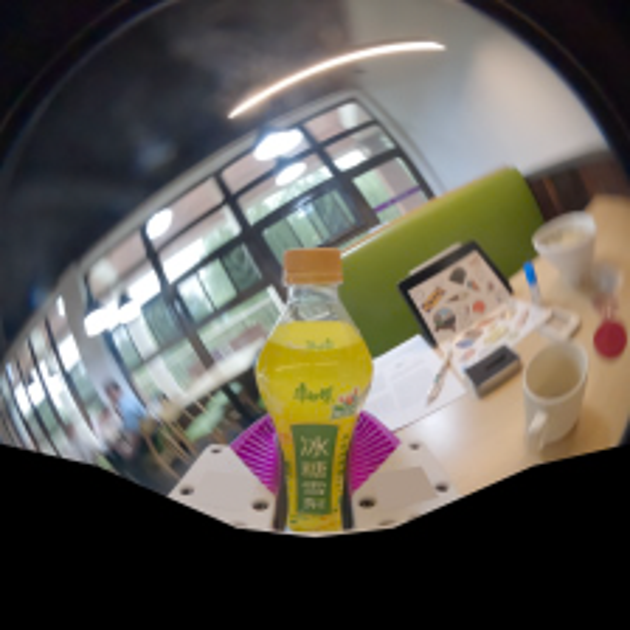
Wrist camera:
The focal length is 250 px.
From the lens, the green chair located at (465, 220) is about 952 mm away.
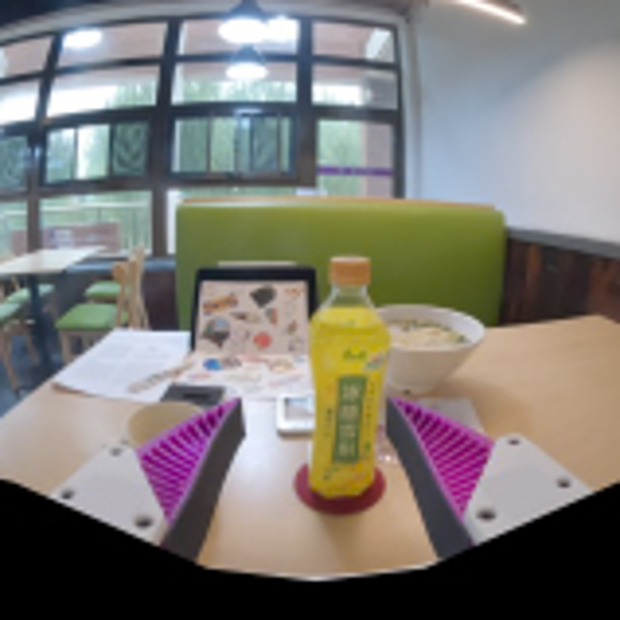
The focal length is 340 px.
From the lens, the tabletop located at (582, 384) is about 441 mm away.
